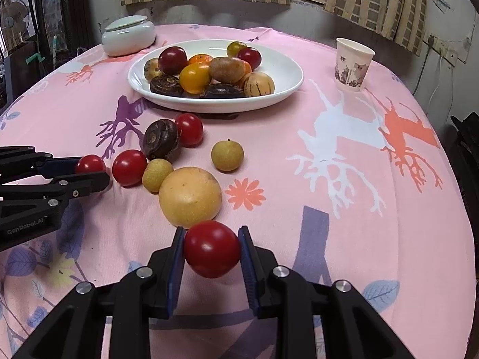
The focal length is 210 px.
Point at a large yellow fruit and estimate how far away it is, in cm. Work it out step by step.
Pixel: (190, 196)
Edge pixels: (160, 207), (219, 184)
Span in the image = sqrt((219 - 160)**2 + (207 - 184)**2) = 63 px
True span ~ 4.4 cm
Depth = focal length * true span / span in the image = 210 * 4.4 / 63 = 14.7 cm
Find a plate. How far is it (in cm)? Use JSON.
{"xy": [288, 69], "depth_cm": 28.2}
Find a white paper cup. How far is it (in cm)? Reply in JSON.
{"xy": [353, 64], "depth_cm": 24.6}
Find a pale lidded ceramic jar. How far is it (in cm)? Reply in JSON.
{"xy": [128, 35], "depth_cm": 36.3}
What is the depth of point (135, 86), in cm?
22.3
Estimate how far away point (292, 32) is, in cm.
75.5
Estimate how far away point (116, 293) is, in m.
0.063
